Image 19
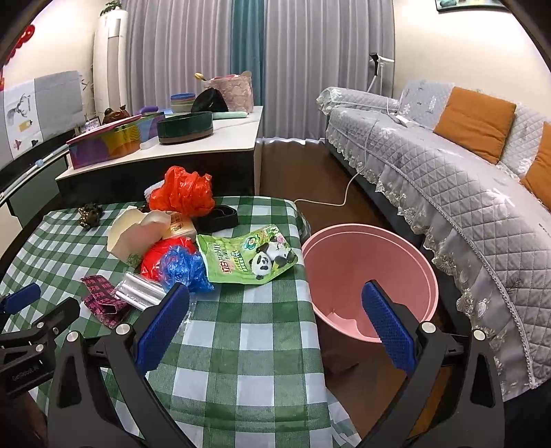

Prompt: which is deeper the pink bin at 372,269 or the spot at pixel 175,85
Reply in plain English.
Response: The spot at pixel 175,85 is deeper.

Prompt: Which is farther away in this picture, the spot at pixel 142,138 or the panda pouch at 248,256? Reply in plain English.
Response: It's the spot at pixel 142,138.

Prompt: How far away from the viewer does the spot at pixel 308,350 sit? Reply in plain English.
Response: Estimated at 6.9 inches.

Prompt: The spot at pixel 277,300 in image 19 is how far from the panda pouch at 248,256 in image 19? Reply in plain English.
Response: About 3.0 inches, straight-line.

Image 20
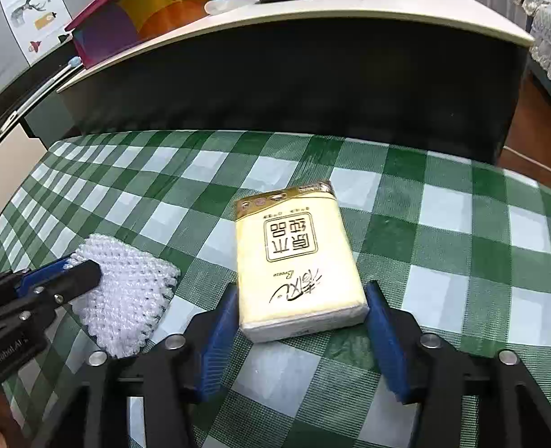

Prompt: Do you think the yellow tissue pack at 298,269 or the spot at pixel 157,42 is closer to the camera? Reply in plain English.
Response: the yellow tissue pack at 298,269

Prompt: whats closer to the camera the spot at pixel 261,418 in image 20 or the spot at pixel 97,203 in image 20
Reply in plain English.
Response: The spot at pixel 261,418 in image 20 sits closer.

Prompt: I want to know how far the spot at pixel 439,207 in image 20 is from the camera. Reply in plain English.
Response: 5.5 inches or so.

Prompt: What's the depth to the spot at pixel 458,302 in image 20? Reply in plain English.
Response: I'd say 4.2 inches.

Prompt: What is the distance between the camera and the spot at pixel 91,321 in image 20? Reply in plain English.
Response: About 5.5 inches.

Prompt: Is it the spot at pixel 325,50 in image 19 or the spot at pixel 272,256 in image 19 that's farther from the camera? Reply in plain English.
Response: The spot at pixel 325,50 in image 19 sits farther back.

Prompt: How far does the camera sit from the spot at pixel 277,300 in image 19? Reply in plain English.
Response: Its depth is about 8.8 inches.

